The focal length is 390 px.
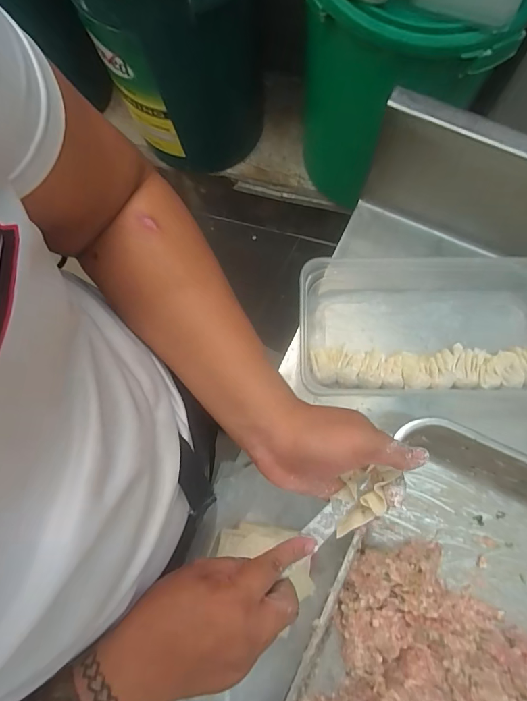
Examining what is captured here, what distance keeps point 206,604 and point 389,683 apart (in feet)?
0.865

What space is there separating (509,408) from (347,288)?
25.5 centimetres

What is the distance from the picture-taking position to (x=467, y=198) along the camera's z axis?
474 mm

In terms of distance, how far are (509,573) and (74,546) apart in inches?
18.64

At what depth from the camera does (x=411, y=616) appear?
0.413 m

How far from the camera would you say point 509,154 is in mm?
398

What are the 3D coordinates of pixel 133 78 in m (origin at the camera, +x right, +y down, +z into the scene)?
(-0.288, -0.603, 0.921)

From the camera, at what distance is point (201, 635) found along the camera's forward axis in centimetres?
26.3

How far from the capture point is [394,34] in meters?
0.661

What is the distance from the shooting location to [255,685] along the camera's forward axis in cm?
40.1

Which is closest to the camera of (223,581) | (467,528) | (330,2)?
(223,581)

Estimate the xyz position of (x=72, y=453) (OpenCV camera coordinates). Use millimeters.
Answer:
(-109, 60, 226)

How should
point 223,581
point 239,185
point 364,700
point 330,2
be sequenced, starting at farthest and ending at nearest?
point 239,185 > point 330,2 > point 364,700 > point 223,581

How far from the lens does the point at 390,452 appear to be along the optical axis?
0.296m

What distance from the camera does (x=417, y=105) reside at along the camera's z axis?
402mm

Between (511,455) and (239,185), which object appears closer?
(511,455)

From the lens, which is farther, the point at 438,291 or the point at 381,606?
the point at 438,291

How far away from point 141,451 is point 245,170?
1131 millimetres

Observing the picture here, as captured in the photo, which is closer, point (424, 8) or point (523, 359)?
point (523, 359)

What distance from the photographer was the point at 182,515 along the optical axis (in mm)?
322

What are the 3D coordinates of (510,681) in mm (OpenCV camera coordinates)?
(241, 325, 361)

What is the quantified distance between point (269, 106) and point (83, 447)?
1.320 meters

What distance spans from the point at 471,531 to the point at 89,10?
1.095 meters
